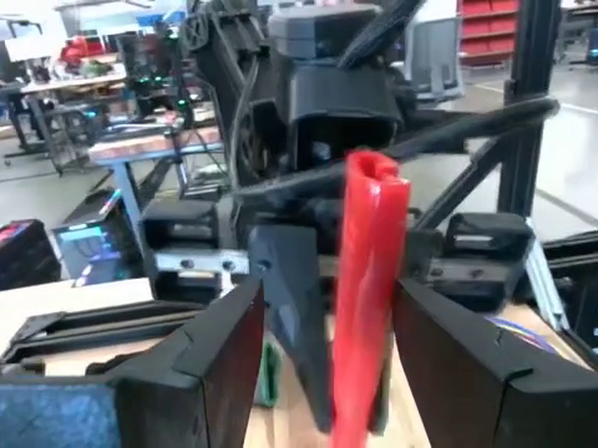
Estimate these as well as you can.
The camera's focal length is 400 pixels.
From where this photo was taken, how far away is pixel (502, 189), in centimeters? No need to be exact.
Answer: About 56 cm.
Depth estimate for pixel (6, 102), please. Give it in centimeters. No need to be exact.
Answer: 459 cm.
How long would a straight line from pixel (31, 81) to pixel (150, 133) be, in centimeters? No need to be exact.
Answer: I'd say 389 cm.
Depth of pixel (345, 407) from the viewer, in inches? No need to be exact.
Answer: 5 in.
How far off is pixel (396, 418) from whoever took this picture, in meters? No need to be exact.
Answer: Estimated at 0.42 m.
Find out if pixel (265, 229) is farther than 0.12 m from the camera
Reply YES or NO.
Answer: YES
